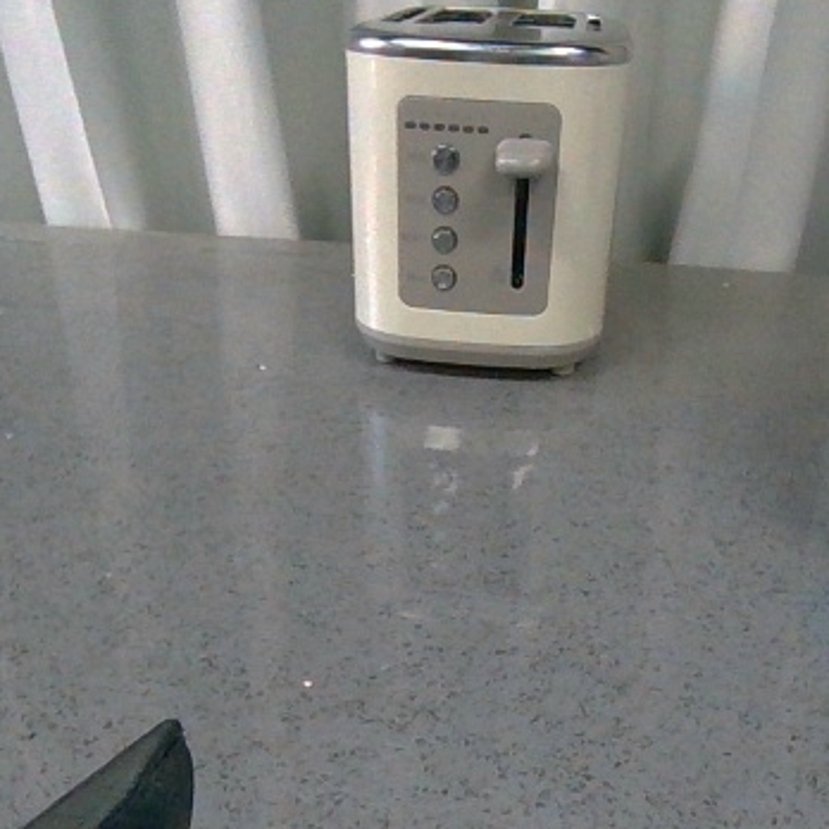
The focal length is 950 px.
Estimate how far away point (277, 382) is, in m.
0.569
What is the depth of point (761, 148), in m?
0.745
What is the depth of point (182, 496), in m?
0.448
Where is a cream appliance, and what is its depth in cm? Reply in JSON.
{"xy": [482, 108], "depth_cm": 48.0}
